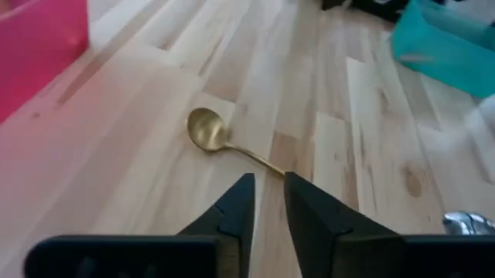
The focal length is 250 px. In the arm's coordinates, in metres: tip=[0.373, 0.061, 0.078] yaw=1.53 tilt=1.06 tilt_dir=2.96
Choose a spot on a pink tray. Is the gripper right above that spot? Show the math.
Pink tray: pixel (43, 25)
Going straight down, the gripper lands at: (234, 245)
Error right in the image ≈ -0.159 m
Error up in the image ≈ 0.129 m
Image right, in the arm's axes = (cos(yaw), sin(yaw)) = (cos(1.53), sin(1.53)) = (0.041, 0.999)
Image up, in the arm's axes = (-sin(yaw), cos(yaw)) = (-0.999, 0.041)
Move = error right × image right + error up × image up = -0.159 × (0.041, 0.999) + 0.129 × (-0.999, 0.041) = (-0.135, -0.154) m
New position = tip + move = (0.373, 0.061) + (-0.135, -0.154) = (0.238, -0.093) m
Distance to move = √((-0.135)² + (-0.154)²) = 0.205 m
Lined up (within 0.02 m)? 0.205 ≥ 0.02, so no
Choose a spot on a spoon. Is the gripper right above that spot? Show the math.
Spoon: pixel (206, 127)
Going straight down, the gripper lands at: (234, 245)
Error right in the image ≈ -0.030 m
Error up in the image ≈ 0.090 m
Image right, in the arm's axes = (cos(yaw), sin(yaw)) = (cos(1.53), sin(1.53)) = (0.041, 0.999)
Image up, in the arm's axes = (-sin(yaw), cos(yaw)) = (-0.999, 0.041)
Move = error right × image right + error up × image up = -0.030 × (0.041, 0.999) + 0.090 × (-0.999, 0.041) = (-0.091, -0.026) m
New position = tip + move = (0.373, 0.061) + (-0.091, -0.026) = (0.282, 0.035) m
Distance to move = √((-0.091)² + (-0.026)²) = 0.095 m
Lined up (within 0.02 m)? 0.095 ≥ 0.02, so no
